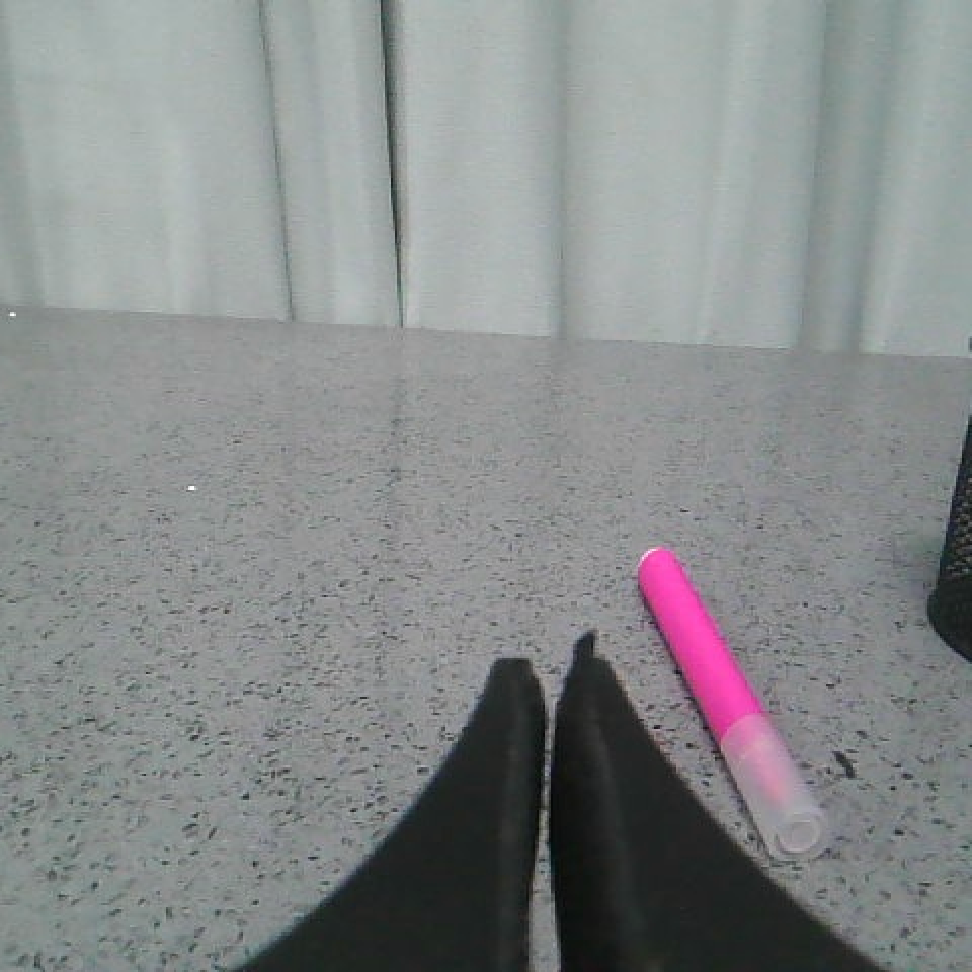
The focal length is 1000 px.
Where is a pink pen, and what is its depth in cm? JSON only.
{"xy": [786, 815], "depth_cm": 23.0}
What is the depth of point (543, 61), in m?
0.61
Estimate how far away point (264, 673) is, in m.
0.29
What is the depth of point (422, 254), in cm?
64.2
